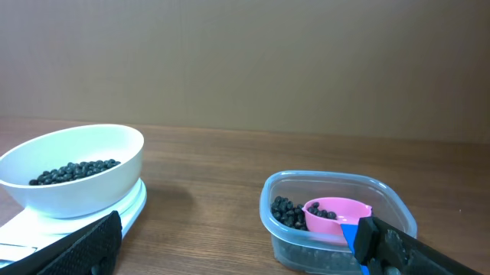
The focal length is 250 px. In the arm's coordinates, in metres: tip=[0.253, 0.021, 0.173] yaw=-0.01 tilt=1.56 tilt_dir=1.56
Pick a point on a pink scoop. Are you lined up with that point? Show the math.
Pink scoop: pixel (351, 210)
Where the gripper would land if lowered straight down: below the image
Offset right in the image ≈ 0.135 m
Offset up in the image ≈ 0.170 m
Image right, in the arm's axes = (cos(yaw), sin(yaw)) = (cos(-0.01), sin(-0.01)) = (1.000, -0.010)
Image up, in the arm's axes = (-sin(yaw), cos(yaw)) = (0.010, 1.000)
Move = offset right × image right + offset up × image up = 0.135 × (1.000, -0.010) + 0.170 × (0.010, 1.000) = (0.137, 0.169) m
New position = tip + move = (0.253, 0.021) + (0.137, 0.169) = (0.390, 0.190) m
Distance to move = √(0.137² + 0.169²) = 0.218 m
Lined up (within 0.02 m)? 0.218 ≥ 0.02, so no
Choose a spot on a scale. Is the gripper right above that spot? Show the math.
Scale: pixel (31, 231)
Where the gripper would land if lowered straight down: below the image
Offset right in the image ≈ -0.254 m
Offset up in the image ≈ 0.147 m
Image right, in the arm's axes = (cos(yaw), sin(yaw)) = (cos(-0.01), sin(-0.01)) = (1.000, -0.010)
Image up, in the arm's axes = (-sin(yaw), cos(yaw)) = (0.010, 1.000)
Move = offset right × image right + offset up × image up = -0.254 × (1.000, -0.010) + 0.147 × (0.010, 1.000) = (-0.253, 0.150) m
New position = tip + move = (0.253, 0.021) + (-0.253, 0.150) = (0.000, 0.171) m
Distance to move = √((-0.253)² + 0.150²) = 0.294 m
Lined up (within 0.02 m)? 0.294 ≥ 0.02, so no
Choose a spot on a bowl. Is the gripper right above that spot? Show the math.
Bowl: pixel (99, 141)
Where the gripper would land if lowered straight down: below the image
Offset right in the image ≈ -0.231 m
Offset up in the image ≈ 0.284 m
Image right, in the arm's axes = (cos(yaw), sin(yaw)) = (cos(-0.01), sin(-0.01)) = (1.000, -0.010)
Image up, in the arm's axes = (-sin(yaw), cos(yaw)) = (0.010, 1.000)
Move = offset right × image right + offset up × image up = -0.231 × (1.000, -0.010) + 0.284 × (0.010, 1.000) = (-0.228, 0.286) m
New position = tip + move = (0.253, 0.021) + (-0.228, 0.286) = (0.025, 0.307) m
Distance to move = √((-0.228)² + 0.286²) = 0.366 m
Lined up (within 0.02 m)? 0.366 ≥ 0.02, so no
